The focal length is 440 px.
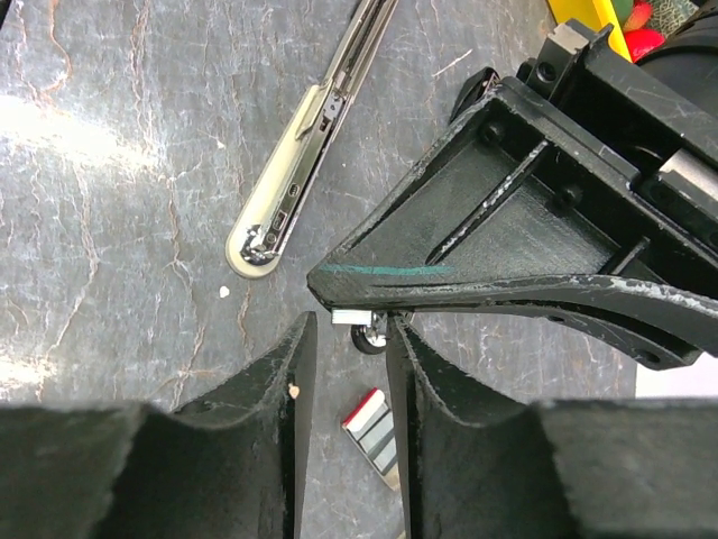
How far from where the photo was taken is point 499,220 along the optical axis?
0.442ft

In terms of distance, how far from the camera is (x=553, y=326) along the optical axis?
47.9cm

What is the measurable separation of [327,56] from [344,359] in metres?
0.237

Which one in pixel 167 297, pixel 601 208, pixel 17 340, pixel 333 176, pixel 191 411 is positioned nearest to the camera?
pixel 191 411

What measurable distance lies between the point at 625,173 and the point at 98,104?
0.898ft

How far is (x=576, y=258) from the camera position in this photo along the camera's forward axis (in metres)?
0.130

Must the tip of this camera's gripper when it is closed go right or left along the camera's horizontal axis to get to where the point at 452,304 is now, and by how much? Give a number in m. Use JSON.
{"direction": "right", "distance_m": 0.032}

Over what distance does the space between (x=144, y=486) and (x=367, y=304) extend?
0.314 ft

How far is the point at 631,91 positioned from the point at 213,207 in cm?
24.1

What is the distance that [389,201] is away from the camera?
0.443ft

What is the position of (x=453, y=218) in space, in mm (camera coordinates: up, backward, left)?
(16, -136, -30)

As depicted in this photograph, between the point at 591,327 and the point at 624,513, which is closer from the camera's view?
the point at 624,513

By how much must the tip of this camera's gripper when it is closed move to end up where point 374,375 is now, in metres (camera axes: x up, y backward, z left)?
(-0.065, -0.199, -0.016)

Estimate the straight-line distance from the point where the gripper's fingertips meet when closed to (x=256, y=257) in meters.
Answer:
0.160

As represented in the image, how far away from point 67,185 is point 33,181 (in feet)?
0.052

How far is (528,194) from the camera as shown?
0.136 meters

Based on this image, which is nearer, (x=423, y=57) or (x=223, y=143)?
(x=223, y=143)

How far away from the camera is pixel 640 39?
50.2 cm

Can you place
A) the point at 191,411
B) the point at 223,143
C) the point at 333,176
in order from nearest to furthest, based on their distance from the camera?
the point at 191,411
the point at 223,143
the point at 333,176

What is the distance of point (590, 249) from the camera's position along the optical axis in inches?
5.12

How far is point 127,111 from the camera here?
264 millimetres

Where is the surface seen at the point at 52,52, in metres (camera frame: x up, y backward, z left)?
(0.123, -0.245, 0.172)

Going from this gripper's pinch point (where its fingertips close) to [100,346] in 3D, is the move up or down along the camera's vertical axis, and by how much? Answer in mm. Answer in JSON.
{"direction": "down", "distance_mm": 25}

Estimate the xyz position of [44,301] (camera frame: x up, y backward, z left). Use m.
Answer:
(-0.017, -0.236, 0.170)

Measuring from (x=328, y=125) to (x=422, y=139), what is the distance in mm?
116

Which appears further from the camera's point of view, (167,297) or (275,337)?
(275,337)

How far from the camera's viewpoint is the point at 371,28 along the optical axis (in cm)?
33.7
